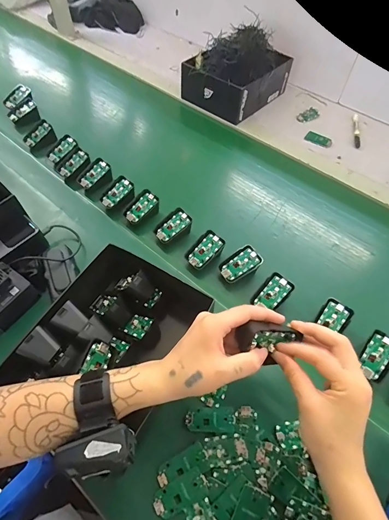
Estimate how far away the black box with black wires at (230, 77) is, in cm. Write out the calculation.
Edge pixels: (189, 103), (271, 33)
Real span across the view ≈ 27.5 cm
Span in the image = sqrt((271 - 189)^2 + (103 - 33)^2) = 108 px
Focal length ≈ 310 px
Depth = focal length * real span / span in the image = 310 * 27.5 / 108 = 78.9 cm
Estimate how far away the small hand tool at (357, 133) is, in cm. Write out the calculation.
Edge pixels: (355, 113), (357, 149)
Real span across the view ≈ 8.9 cm
Span in the image = sqrt((357 - 355)^2 + (149 - 113)^2) = 36 px
Depth = focal length * real span / span in the image = 310 * 8.9 / 36 = 76.6 cm
